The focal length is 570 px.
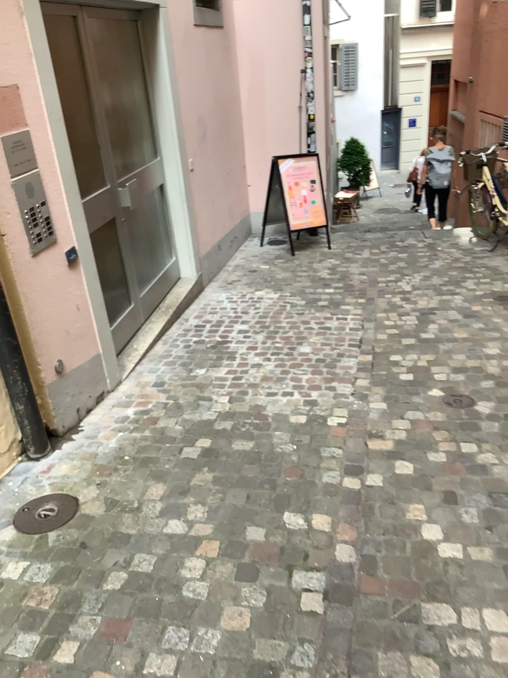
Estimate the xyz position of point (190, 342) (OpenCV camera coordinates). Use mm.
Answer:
(-473, 76, 4305)

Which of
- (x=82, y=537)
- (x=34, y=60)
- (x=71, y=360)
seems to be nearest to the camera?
(x=82, y=537)

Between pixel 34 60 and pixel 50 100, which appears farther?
pixel 50 100

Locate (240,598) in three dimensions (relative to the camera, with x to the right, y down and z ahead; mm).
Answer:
(-40, 884, 1880)

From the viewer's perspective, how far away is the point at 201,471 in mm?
2613

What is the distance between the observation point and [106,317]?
12.8 ft

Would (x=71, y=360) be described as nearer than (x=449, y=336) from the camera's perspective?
Yes

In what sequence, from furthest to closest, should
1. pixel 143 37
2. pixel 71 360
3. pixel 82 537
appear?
1. pixel 143 37
2. pixel 71 360
3. pixel 82 537

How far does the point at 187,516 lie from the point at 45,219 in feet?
5.33

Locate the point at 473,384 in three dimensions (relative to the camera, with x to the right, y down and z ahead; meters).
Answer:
(1.29, 0.31, 3.32)

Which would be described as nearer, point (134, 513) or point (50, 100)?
point (134, 513)

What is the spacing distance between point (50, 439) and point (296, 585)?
1564mm

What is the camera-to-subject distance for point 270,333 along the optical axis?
4375 millimetres

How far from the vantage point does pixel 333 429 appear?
2941mm

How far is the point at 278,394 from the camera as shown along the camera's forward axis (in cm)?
338

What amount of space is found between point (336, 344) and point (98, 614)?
2.63m

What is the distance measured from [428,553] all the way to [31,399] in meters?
1.91

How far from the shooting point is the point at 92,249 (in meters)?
3.73

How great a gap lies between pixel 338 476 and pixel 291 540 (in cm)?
47

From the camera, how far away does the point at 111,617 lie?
183 cm

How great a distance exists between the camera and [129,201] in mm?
4391

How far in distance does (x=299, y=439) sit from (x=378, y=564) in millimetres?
923

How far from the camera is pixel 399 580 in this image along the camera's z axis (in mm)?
1931
